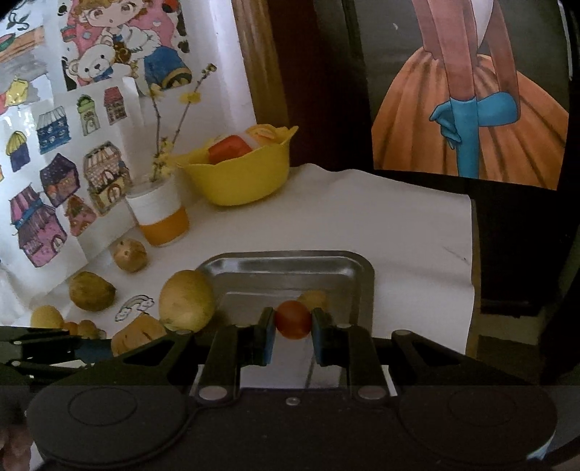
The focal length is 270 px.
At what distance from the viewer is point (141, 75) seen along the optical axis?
1.109ft

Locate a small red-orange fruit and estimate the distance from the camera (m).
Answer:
(294, 319), 0.134 m

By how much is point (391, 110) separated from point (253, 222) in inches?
18.81

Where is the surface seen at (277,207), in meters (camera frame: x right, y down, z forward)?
(-0.025, -0.066, 0.423)

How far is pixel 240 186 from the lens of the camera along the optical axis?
0.401 m

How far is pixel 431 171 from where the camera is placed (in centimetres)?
64.7

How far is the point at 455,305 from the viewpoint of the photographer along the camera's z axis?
20.8 cm

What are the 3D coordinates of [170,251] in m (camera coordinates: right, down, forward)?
(-0.182, 0.003, 0.376)

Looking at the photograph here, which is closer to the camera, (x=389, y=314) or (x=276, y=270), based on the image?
(x=389, y=314)

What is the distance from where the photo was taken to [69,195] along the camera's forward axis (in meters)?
0.283

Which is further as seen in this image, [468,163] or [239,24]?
[468,163]

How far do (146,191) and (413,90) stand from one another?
2.033 feet

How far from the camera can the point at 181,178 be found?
45.3cm

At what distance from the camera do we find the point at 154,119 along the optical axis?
39.3 cm

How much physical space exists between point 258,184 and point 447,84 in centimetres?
52.5

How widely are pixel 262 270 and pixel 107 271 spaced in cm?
27.2

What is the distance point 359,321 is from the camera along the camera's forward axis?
206mm

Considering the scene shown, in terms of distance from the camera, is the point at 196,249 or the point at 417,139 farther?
the point at 417,139
